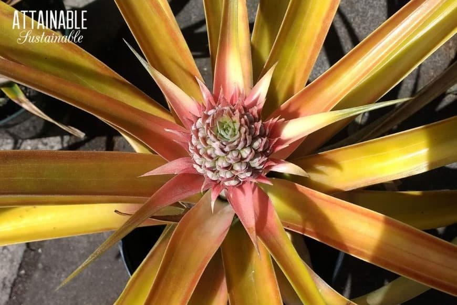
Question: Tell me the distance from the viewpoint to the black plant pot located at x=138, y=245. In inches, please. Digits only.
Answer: 28.6

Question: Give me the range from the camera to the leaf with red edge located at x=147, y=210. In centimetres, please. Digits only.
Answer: 47.5

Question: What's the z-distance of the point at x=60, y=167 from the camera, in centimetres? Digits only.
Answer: 48.1

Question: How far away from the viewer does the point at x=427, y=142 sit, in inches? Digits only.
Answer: 20.7

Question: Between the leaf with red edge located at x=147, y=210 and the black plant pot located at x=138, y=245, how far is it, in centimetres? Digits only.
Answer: 26.5

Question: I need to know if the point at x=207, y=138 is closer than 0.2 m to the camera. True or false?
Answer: False

